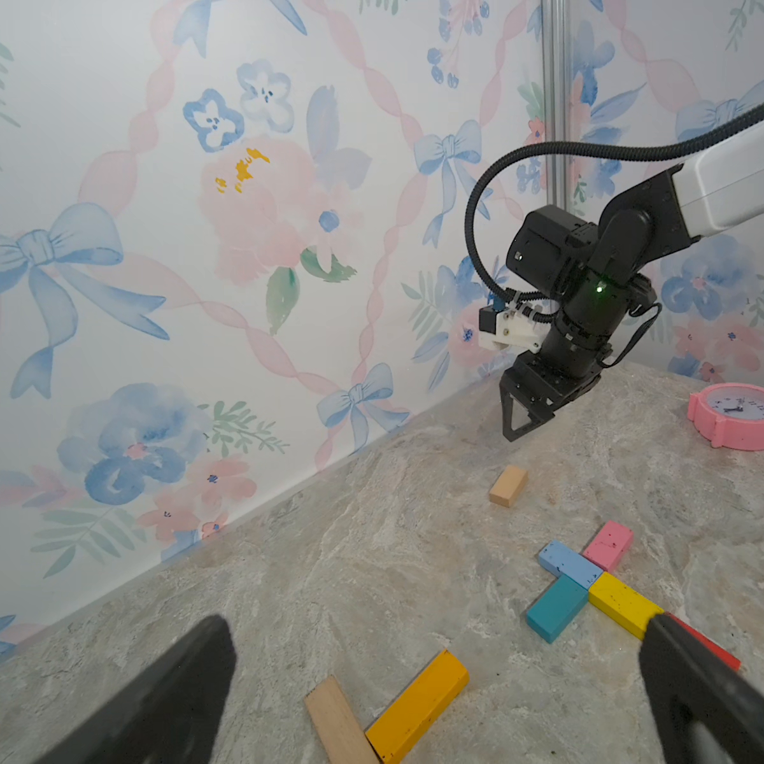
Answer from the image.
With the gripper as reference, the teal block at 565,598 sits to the right.
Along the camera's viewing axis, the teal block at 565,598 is 0.412 m out.
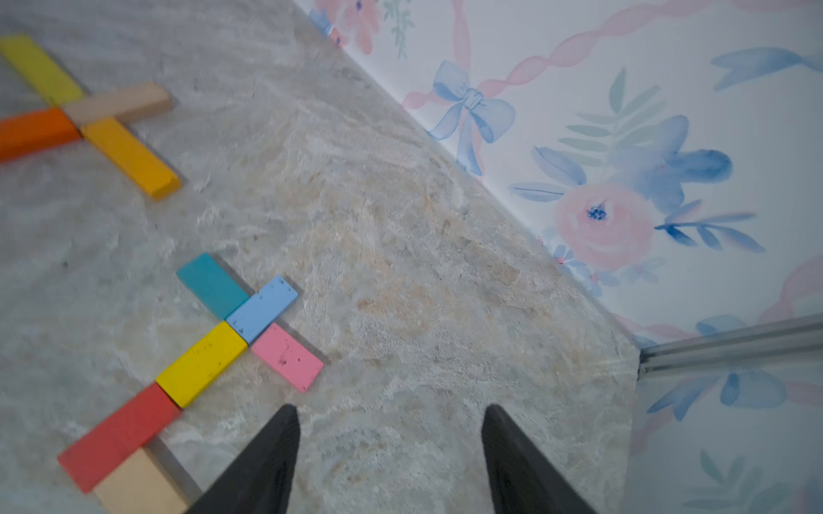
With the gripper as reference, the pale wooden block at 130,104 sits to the left.
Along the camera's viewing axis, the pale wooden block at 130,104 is 0.302 m out.
